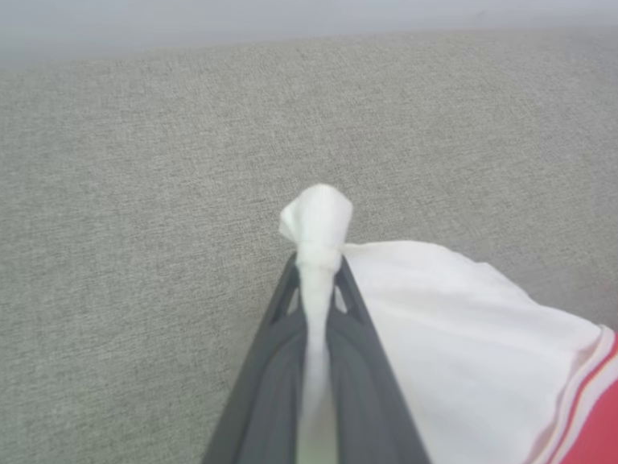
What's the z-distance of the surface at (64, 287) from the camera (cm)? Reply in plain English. From the lens, the surface at (64, 287) is about 18.0 centimeters away.
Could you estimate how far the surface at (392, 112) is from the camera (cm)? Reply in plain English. Looking through the camera, the surface at (392, 112) is about 25.7 centimeters away.
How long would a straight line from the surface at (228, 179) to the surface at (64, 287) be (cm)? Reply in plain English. Between the surface at (228, 179) and the surface at (64, 287), the distance is 9.2 centimeters.
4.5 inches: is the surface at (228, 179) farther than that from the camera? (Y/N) Y.
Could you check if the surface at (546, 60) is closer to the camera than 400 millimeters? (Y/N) Y.
